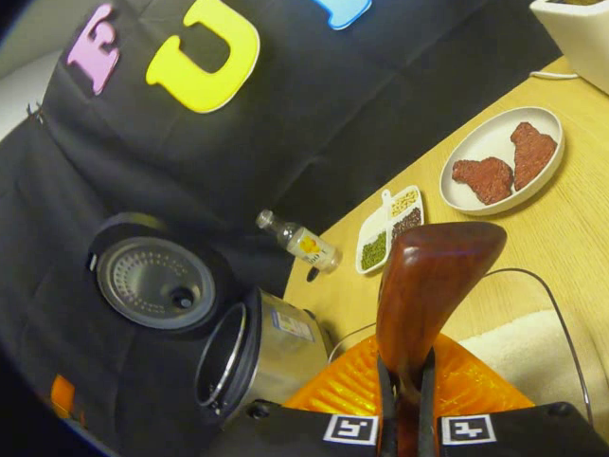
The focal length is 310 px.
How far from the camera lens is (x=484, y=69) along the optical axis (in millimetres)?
522

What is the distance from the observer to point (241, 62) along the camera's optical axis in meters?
0.665

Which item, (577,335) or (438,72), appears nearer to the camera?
(577,335)

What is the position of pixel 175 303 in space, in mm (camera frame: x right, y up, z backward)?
(-252, -157, -520)

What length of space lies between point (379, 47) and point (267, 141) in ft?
1.292

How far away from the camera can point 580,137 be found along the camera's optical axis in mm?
254

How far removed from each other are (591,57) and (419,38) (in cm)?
44.4

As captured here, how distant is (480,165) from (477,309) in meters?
0.247

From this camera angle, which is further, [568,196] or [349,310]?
[349,310]

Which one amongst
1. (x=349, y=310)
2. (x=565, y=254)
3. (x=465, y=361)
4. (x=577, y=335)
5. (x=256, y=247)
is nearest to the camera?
(x=465, y=361)

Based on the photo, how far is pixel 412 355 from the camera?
9.6cm

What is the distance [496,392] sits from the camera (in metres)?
0.076

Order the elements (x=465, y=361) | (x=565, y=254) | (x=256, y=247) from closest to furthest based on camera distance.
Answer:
(x=465, y=361)
(x=565, y=254)
(x=256, y=247)

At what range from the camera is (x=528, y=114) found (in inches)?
13.32

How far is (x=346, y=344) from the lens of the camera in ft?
1.445

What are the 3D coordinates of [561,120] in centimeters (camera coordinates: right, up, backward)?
(36.0, 17.9, -29.9)

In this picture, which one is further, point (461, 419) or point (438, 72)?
point (438, 72)

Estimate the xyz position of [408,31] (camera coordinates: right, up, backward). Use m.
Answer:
(0.194, 0.503, -0.525)

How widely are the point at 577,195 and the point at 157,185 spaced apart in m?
1.073

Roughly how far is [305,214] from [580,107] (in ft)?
2.511

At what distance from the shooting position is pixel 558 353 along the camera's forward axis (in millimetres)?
164

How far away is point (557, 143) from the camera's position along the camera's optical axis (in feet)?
0.909

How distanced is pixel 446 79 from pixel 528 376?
27.17 inches
